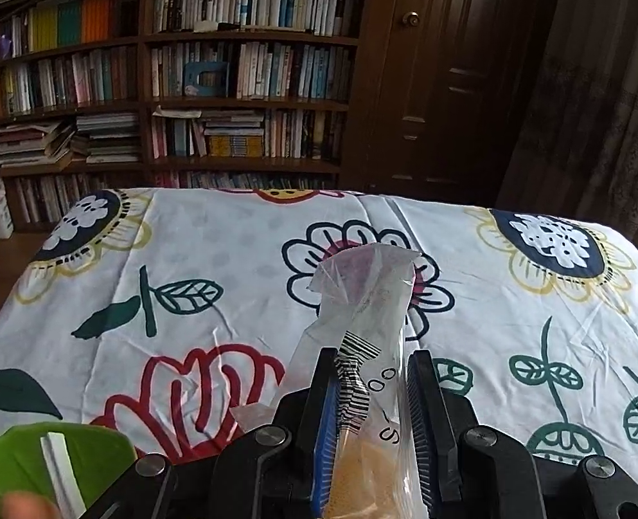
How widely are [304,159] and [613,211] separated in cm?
120.4

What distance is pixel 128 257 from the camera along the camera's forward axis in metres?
0.344

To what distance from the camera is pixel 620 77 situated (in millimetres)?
1023

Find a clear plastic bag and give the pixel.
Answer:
[365,328]

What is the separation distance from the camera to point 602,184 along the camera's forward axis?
46.15 inches

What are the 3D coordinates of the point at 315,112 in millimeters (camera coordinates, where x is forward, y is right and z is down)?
(1448, -23, -563)

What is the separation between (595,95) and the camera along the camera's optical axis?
112.1cm

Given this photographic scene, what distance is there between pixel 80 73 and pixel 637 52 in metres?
2.106

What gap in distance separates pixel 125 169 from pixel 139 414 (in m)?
1.479

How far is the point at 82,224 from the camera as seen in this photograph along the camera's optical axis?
38.3cm

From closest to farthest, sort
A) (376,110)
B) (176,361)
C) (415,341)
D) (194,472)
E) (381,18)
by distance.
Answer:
(194,472)
(176,361)
(415,341)
(381,18)
(376,110)

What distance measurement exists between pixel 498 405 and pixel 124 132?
1.581m

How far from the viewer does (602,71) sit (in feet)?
3.483

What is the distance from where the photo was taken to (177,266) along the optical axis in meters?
0.341

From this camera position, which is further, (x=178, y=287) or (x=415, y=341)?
(x=178, y=287)

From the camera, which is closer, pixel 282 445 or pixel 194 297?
pixel 282 445

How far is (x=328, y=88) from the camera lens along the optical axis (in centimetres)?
139.6

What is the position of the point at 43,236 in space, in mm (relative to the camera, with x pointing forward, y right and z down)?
(1542, -1320, -101)
